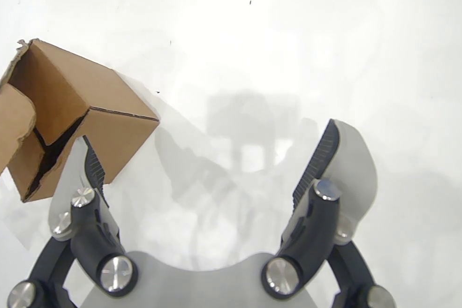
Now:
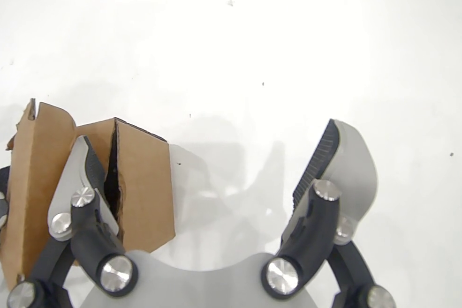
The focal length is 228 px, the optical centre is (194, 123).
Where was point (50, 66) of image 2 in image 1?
[48, 2]
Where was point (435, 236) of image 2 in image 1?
[434, 179]
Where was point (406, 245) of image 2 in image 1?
[393, 186]
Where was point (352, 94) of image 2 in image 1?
[358, 8]
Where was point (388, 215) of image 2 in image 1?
[376, 151]
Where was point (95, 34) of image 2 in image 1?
out of view
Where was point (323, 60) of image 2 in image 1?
out of view
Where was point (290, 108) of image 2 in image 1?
[278, 28]
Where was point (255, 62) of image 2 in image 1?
out of view
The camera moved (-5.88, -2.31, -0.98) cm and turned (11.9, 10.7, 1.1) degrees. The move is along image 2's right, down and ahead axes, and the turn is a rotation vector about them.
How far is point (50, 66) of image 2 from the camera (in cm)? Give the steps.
Match in image 1: (48, 2)
Lens distortion: too large to triangulate
Estimated depth ~ 26.4 cm
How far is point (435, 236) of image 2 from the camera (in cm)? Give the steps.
Match in image 1: (434, 179)
Lens distortion: too large to triangulate
Estimated depth ~ 16.5 cm
